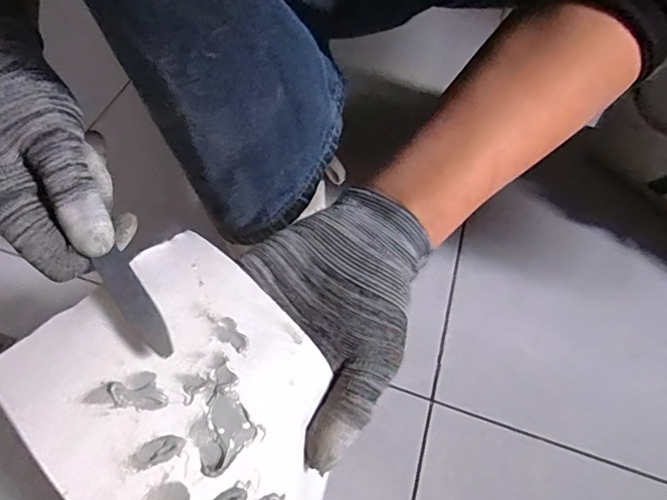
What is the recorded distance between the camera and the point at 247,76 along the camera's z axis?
9.13 inches

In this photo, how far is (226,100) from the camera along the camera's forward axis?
0.767 feet

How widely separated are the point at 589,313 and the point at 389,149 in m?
0.325

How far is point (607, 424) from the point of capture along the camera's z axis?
401 mm

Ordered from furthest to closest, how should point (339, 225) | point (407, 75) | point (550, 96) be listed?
point (407, 75)
point (550, 96)
point (339, 225)

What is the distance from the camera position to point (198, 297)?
244 millimetres

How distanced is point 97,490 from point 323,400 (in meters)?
0.109

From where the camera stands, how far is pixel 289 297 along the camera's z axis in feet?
0.857

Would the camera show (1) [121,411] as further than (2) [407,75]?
No

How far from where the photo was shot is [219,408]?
22.6cm

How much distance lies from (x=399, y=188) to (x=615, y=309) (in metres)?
0.254

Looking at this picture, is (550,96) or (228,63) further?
(550,96)

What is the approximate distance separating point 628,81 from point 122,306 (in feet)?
0.974

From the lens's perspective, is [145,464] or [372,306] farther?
[372,306]

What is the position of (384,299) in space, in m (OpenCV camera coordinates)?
(0.023, 0.024, 0.258)

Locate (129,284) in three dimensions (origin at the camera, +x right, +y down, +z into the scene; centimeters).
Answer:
(-9.5, 1.6, 22.7)

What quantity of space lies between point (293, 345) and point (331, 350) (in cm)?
1.9

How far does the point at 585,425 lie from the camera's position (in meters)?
0.399

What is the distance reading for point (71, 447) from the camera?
0.198 m

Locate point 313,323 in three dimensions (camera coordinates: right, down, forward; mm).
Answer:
(-11, 36, 257)

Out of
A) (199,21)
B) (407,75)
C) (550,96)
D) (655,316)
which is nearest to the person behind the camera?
(199,21)

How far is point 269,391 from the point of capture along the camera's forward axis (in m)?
0.237

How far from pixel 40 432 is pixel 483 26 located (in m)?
0.590
